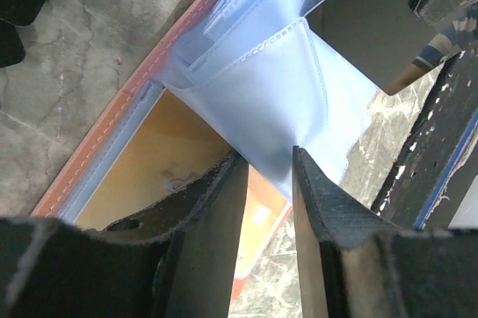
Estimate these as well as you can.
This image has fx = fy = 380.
Operator: Could you estimate how far the silver-grey card @ column 370, row 29 is from the fingertips of the gripper in millimetres?
Robot: 63
Operator: you're the gripper. is the card holder @ column 99, row 135 less than 20 mm from your fingertips?
Robot: no
